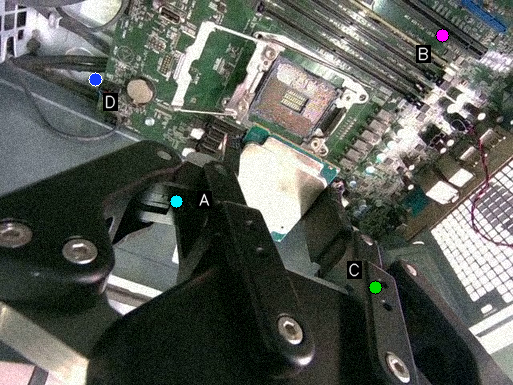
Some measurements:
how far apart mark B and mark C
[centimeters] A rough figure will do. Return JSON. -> {"estimate_cm": 21}
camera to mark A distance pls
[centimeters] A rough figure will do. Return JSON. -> {"estimate_cm": 11}
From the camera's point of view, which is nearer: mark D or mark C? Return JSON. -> {"estimate": "mark C"}
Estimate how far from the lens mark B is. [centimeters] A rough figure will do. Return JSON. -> {"estimate_cm": 22}
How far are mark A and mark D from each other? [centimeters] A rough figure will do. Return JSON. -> {"estimate_cm": 22}
